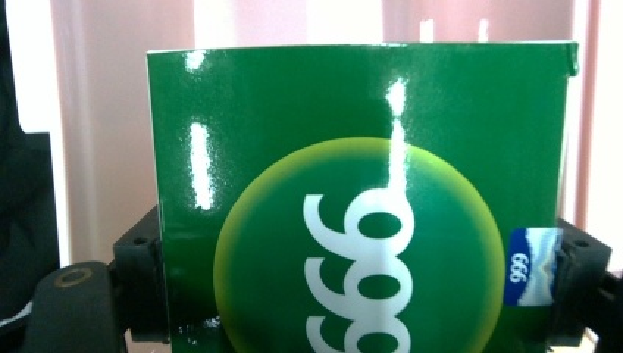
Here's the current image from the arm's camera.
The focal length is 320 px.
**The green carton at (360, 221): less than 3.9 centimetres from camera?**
Nope.

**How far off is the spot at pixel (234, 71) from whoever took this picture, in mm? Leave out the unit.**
58

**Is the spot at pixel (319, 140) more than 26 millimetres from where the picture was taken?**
Yep.

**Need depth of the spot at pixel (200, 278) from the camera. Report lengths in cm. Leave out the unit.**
6.6

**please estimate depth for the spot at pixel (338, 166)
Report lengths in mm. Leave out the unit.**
61

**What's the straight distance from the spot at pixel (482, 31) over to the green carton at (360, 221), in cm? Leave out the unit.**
21.8

